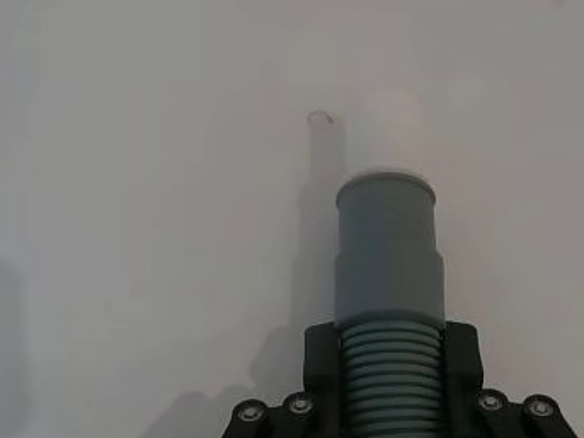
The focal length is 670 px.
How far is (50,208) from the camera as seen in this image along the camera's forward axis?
0.19 meters

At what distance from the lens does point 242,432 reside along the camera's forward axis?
0.14m

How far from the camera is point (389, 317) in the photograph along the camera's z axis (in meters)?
0.16

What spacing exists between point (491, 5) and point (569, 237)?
8.8 cm

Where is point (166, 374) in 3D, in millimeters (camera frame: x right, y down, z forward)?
(-31, 39, 170)

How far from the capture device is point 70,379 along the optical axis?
0.553 ft

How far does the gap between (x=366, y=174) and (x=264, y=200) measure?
0.103 ft

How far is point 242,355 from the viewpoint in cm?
17.3

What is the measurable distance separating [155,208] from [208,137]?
1.06 inches

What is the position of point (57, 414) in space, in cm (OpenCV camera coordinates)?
(-5.6, 4.7, 16.4)

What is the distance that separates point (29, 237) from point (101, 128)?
0.123ft

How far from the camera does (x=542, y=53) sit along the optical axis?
221 millimetres

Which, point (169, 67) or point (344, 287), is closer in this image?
point (344, 287)

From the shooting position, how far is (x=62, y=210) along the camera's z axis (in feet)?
0.62

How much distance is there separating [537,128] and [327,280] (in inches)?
3.35

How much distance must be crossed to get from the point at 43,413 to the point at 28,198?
5.9 centimetres

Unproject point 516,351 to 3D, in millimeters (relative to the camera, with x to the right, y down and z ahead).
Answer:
(61, 36, 174)

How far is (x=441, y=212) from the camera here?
0.19m

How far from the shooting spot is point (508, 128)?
20.7 cm

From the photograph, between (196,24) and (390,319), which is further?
(196,24)
